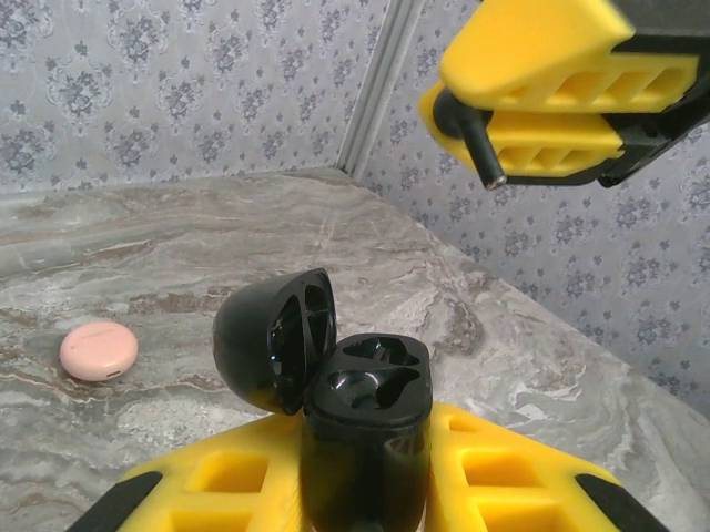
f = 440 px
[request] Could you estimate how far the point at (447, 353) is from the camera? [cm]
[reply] Looks like 47.3 cm.
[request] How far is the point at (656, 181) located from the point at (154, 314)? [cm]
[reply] Somewhere around 63.8 cm.
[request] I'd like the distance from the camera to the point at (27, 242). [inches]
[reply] 15.7 in.
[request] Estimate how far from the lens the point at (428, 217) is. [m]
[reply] The camera is 0.817 m from the point at (428, 217).
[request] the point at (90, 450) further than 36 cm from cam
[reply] nope
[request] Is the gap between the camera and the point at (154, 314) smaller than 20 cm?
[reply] nope
